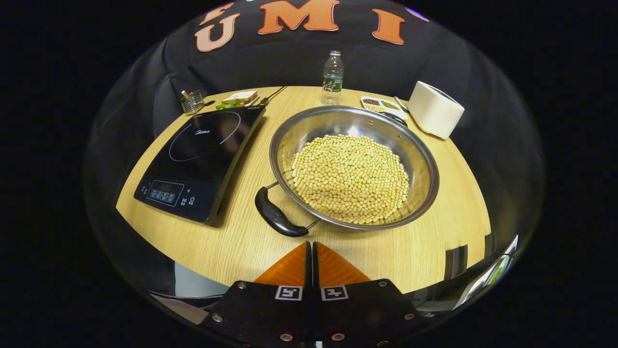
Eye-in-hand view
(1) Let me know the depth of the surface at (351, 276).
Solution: I'd say 85 mm.
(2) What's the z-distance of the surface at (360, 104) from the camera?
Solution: It's 467 mm away.
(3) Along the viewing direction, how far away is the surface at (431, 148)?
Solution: About 317 mm.
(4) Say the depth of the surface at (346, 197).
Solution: That's 225 mm.
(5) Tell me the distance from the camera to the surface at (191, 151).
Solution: Depth: 244 mm.
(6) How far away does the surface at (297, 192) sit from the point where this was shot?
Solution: I'd estimate 228 mm.
